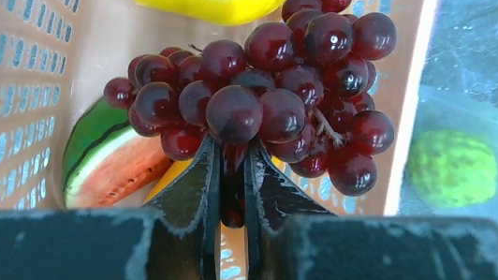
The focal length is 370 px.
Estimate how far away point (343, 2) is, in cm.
15.7
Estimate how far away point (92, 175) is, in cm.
23.8
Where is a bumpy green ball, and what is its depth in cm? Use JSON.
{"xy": [452, 167], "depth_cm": 34.0}
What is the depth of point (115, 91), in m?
0.160
